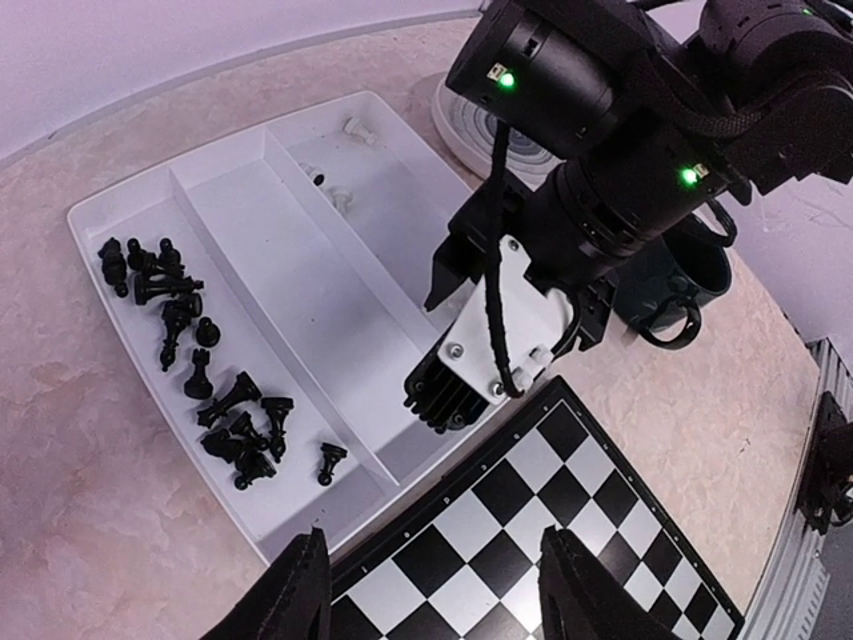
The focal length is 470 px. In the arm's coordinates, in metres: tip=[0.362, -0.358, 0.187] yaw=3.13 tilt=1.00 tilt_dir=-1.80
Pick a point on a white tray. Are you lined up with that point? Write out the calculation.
White tray: at (315, 292)
Where the gripper would land if it went straight down: (335, 557)
Offset right in the picture ≈ -0.024 m
Offset up in the picture ≈ 0.166 m
Picture right, in the arm's axes = (cos(yaw), sin(yaw)) = (cos(3.13), sin(3.13)) = (-1.000, 0.012)
Picture up, in the arm's axes = (-sin(yaw), cos(yaw)) = (-0.012, -1.000)
Move = offset right × picture right + offset up × picture up = -0.024 × (-1.000, 0.012) + 0.166 × (-0.012, -1.000) = (0.022, -0.166) m
New position = tip + move = (0.362, -0.358) + (0.022, -0.166) = (0.384, -0.524) m
Length of the move = √(0.022² + (-0.166)²) = 0.167 m
Lined up (within 0.02 m)? 0.167 ≥ 0.02, so no
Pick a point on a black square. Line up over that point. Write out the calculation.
Black square: at (428, 560)
Where the gripper would land if it went straight down: (335, 557)
Offset right in the picture ≈ 0.050 m
Offset up in the picture ≈ -0.001 m
Picture right, in the arm's axes = (cos(yaw), sin(yaw)) = (cos(3.13), sin(3.13)) = (-1.000, 0.012)
Picture up, in the arm's axes = (-sin(yaw), cos(yaw)) = (-0.012, -1.000)
Move = offset right × picture right + offset up × picture up = 0.050 × (-1.000, 0.012) + (-0.001) × (-0.012, -1.000) = (-0.050, 0.002) m
New position = tip + move = (0.362, -0.358) + (-0.050, 0.002) = (0.312, -0.356) m
Length of the move = √((-0.050)² + 0.002²) = 0.050 m
Lined up to begin with (within 0.02 m)? 0.050 ≥ 0.02, so no
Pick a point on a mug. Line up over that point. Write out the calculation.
Mug: at (680, 274)
Where the gripper would land if it went straight down: (335, 557)
Offset right in the picture ≈ 0.234 m
Offset up in the picture ≈ 0.184 m
Picture right, in the arm's axes = (cos(yaw), sin(yaw)) = (cos(3.13), sin(3.13)) = (-1.000, 0.012)
Picture up, in the arm's axes = (-sin(yaw), cos(yaw)) = (-0.012, -1.000)
Move = offset right × picture right + offset up × picture up = 0.234 × (-1.000, 0.012) + 0.184 × (-0.012, -1.000) = (-0.236, -0.181) m
New position = tip + move = (0.362, -0.358) + (-0.236, -0.181) = (0.126, -0.539) m
Length of the move = √((-0.236)² + (-0.181)²) = 0.297 m
Lined up to begin with (within 0.02 m)? 0.297 ≥ 0.02, so no
